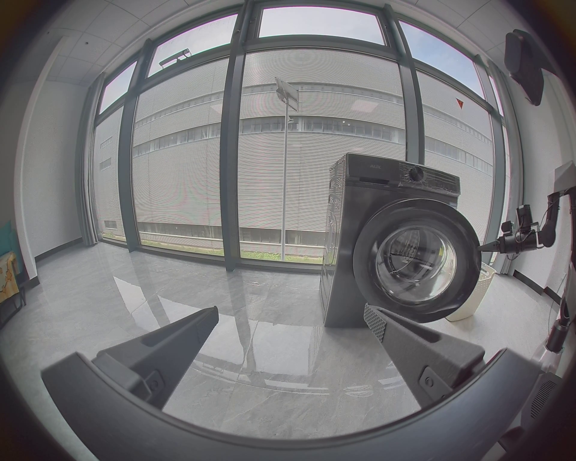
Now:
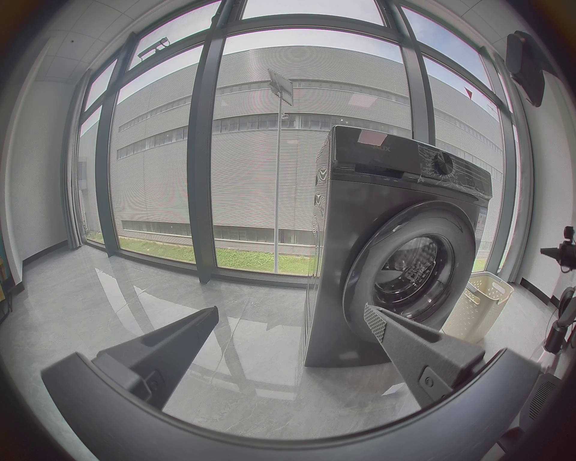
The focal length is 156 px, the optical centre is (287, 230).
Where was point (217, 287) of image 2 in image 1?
[242, 274]
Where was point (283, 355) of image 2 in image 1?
[306, 321]
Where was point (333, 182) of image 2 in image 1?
[346, 188]
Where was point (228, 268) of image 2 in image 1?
[250, 258]
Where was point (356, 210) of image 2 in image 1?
[360, 204]
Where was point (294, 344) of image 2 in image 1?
[314, 313]
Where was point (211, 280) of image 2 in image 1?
[237, 268]
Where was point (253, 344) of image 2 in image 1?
[281, 313]
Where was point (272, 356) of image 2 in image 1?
[298, 321]
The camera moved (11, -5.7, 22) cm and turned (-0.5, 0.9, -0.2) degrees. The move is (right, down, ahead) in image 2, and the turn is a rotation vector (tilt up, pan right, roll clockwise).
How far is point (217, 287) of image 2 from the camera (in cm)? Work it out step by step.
Match in image 1: (242, 274)
Lens distortion: too large to triangulate
Depth by eye ≈ 103.0 cm
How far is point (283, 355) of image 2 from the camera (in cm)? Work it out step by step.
Match in image 1: (306, 321)
Lens distortion: too large to triangulate
Depth by eye ≈ 57.4 cm
